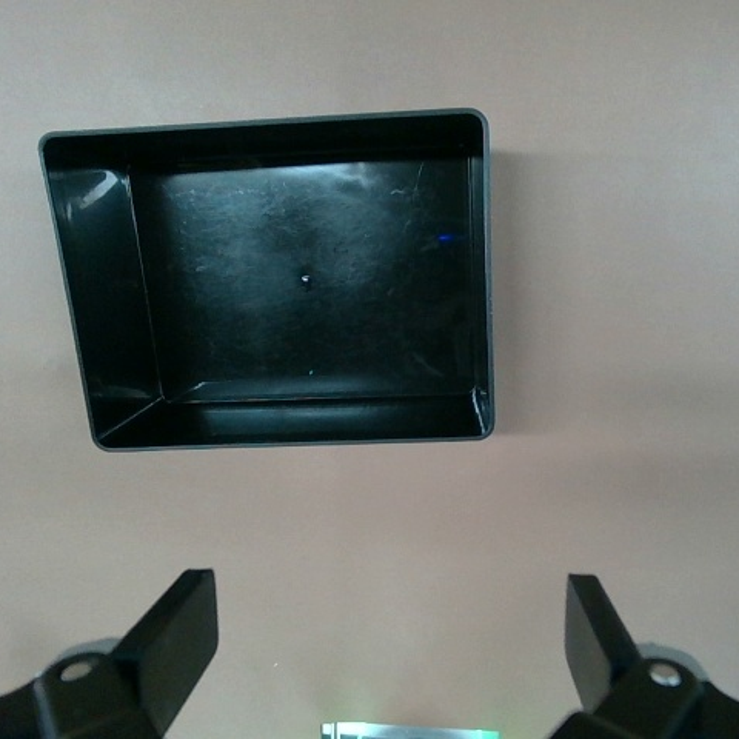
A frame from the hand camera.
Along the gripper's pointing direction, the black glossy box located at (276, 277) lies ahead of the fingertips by 0.389 m.
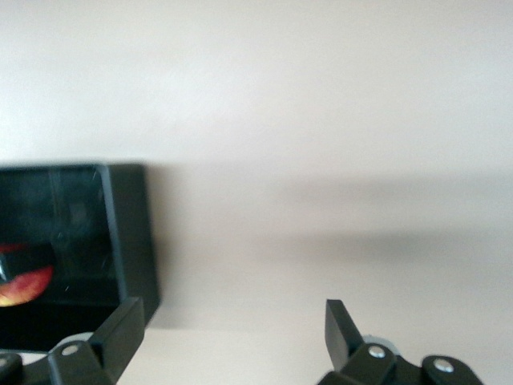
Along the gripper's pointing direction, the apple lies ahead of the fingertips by 0.249 m.
